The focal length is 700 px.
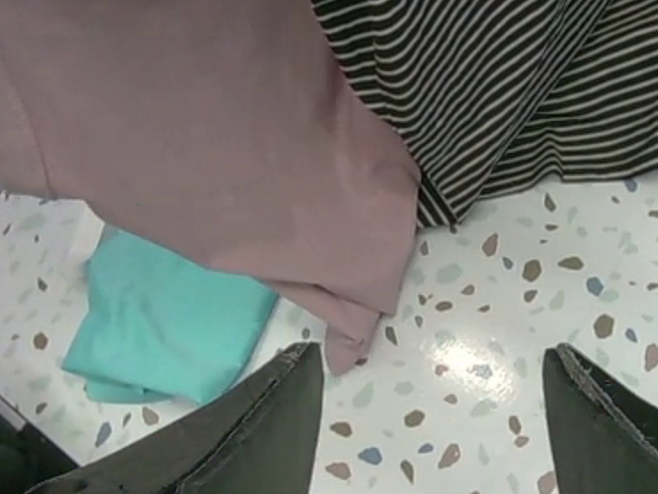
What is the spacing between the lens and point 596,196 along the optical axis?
0.537 metres

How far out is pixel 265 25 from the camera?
0.451 m

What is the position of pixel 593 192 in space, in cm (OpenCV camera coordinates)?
(21.1, -4.4, 53.9)

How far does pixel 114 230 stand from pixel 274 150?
0.843 ft

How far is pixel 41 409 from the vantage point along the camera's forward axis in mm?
647

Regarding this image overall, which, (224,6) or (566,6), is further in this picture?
(566,6)

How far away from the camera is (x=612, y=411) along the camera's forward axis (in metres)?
0.095

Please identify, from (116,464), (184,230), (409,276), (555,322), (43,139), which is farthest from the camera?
(409,276)

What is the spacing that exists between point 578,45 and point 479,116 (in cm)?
10.7

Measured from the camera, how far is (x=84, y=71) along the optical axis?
390 mm

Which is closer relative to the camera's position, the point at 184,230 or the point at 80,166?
the point at 80,166

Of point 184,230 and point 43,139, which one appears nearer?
point 43,139

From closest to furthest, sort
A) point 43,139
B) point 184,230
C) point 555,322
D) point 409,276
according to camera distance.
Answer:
point 43,139
point 184,230
point 555,322
point 409,276

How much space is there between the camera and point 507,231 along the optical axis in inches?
21.74

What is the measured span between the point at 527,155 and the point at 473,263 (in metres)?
0.098

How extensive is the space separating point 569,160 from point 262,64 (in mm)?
254

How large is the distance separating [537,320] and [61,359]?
0.425 meters

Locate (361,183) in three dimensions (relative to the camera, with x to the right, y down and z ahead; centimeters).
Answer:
(2.7, -4.9, 54.9)

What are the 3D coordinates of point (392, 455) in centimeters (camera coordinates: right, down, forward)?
(4.7, 15.4, 50.9)

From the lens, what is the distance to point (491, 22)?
0.451 m

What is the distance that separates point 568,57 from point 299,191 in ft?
0.752

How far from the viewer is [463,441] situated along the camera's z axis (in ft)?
1.620

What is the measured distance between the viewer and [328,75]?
527 millimetres
